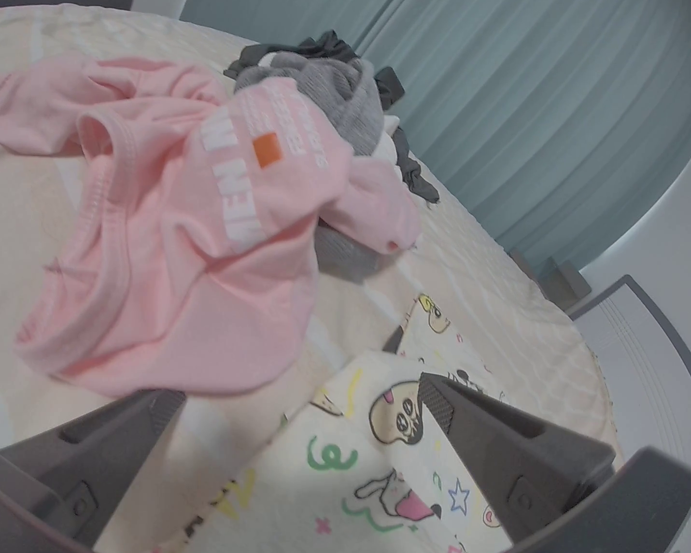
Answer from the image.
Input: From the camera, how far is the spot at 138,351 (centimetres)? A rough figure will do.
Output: 7 centimetres.
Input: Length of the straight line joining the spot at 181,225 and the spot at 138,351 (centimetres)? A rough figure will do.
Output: 6 centimetres.
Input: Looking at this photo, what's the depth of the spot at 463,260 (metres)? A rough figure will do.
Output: 0.46 metres.
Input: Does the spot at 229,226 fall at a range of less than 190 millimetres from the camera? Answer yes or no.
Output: Yes.
